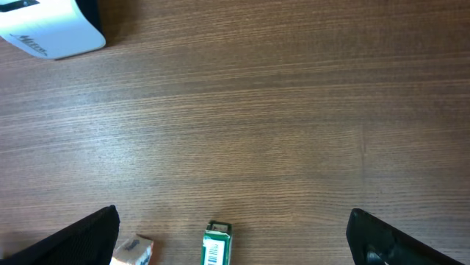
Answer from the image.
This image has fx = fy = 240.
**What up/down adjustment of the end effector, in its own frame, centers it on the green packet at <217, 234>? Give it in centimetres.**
down by 11.4 centimetres

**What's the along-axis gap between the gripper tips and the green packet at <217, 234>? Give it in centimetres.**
about 9.6 centimetres

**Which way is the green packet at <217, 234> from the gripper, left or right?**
left

